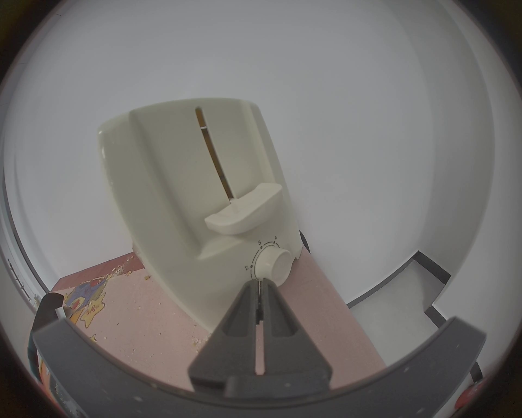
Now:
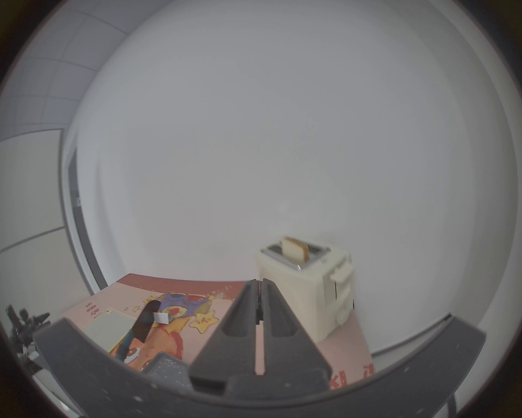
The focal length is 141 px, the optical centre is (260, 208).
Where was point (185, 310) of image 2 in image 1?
[83, 300]
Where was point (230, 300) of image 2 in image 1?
[124, 275]
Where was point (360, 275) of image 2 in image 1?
[308, 206]
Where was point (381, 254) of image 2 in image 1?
[330, 171]
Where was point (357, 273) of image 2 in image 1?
[302, 202]
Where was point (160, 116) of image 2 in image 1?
out of view
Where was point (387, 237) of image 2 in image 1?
[334, 147]
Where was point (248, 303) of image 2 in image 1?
on the gripper
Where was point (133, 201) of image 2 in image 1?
out of view
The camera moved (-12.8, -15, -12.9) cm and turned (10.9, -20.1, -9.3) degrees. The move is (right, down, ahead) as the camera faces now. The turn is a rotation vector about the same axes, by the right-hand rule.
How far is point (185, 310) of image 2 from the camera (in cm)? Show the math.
In image 1: (83, 300)
Lens distortion: too large to triangulate
Estimated depth: about 36.3 cm
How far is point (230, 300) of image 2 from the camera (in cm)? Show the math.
In image 1: (124, 275)
Lens distortion: too large to triangulate
Estimated depth: about 39.4 cm
